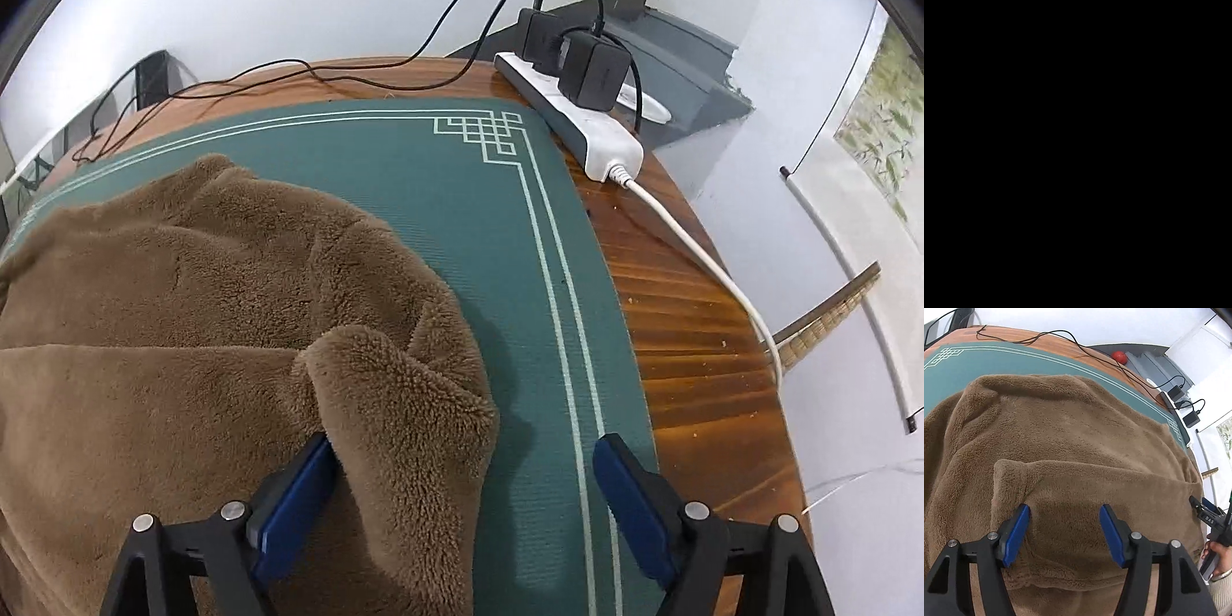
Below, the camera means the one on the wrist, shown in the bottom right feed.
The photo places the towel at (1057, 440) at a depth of 15 cm.
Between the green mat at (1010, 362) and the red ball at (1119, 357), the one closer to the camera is the green mat.
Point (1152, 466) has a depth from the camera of 21 cm.
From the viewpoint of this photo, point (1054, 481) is 12 cm away.
